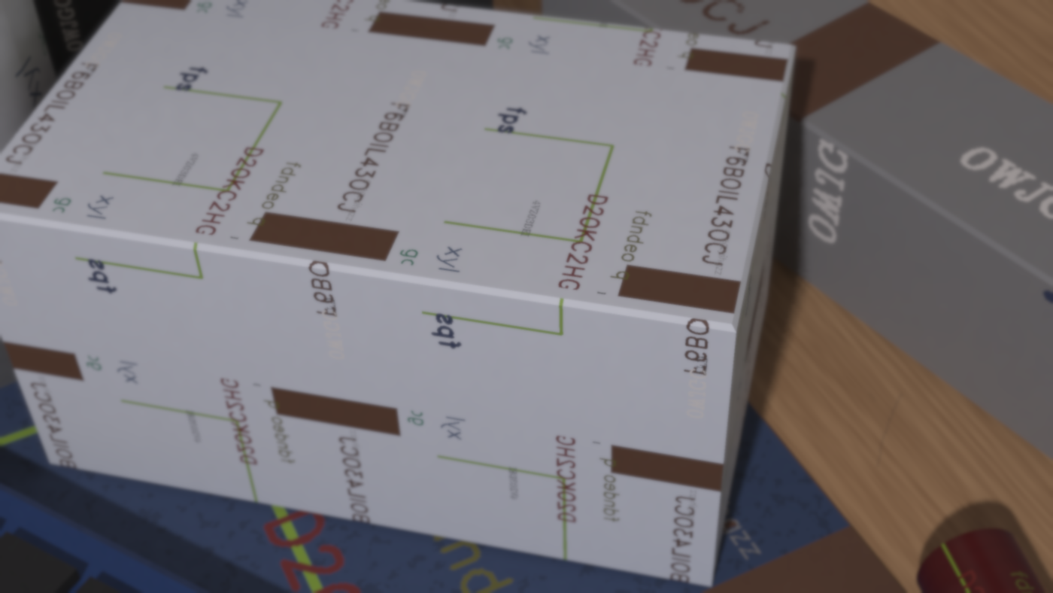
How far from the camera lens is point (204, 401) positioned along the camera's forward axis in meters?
0.261

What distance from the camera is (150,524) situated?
27.6 centimetres

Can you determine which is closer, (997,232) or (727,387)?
(727,387)

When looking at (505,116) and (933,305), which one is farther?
(933,305)

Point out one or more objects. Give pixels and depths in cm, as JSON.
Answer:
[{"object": "box", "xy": [404, 266], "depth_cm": 22.9}]

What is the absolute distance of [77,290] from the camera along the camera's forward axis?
249 mm

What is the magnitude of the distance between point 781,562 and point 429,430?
68 mm

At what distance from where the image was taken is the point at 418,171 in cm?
24.6

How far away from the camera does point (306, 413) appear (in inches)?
10.09

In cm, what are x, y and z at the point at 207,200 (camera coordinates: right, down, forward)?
(-5.2, -1.6, 24.2)

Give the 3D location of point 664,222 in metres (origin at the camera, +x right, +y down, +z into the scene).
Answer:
(0.022, -0.012, 0.235)

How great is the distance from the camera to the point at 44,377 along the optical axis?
26.8 cm

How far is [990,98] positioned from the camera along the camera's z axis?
0.983 ft

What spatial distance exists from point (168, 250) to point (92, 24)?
10.0 centimetres

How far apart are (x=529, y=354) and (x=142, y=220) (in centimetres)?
6.6

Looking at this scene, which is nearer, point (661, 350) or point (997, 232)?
point (661, 350)

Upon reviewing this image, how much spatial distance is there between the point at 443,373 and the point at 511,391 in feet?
0.037

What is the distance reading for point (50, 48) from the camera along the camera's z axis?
0.317 metres
